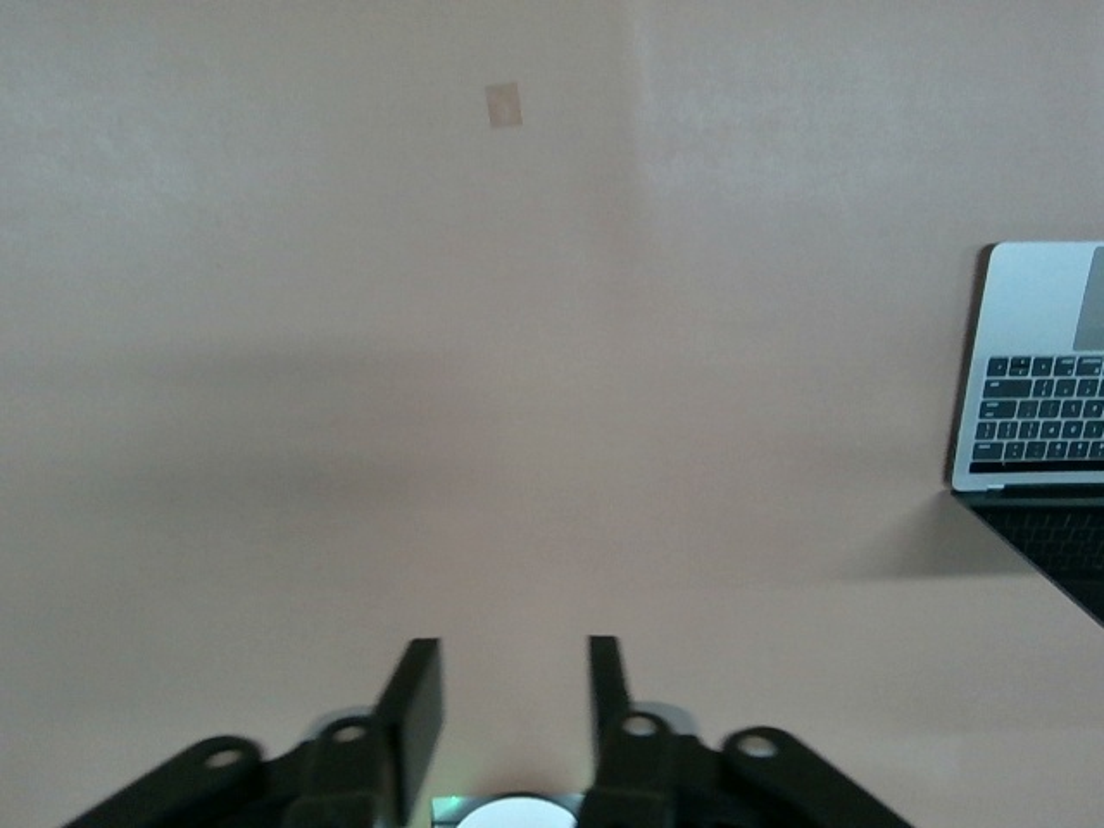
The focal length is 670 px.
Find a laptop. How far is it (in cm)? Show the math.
Position in the image: (1028, 432)
Endpoints: (1027, 242), (1027, 558)
Span in pixels = 558 − 242 = 316 px
Real span ≈ 24.6 cm
Depth = focal length × real span / span in pixels = 670 × 24.6 / 316 = 52.2 cm
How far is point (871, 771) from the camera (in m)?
0.670
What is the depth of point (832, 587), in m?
0.611
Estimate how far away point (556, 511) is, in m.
0.583
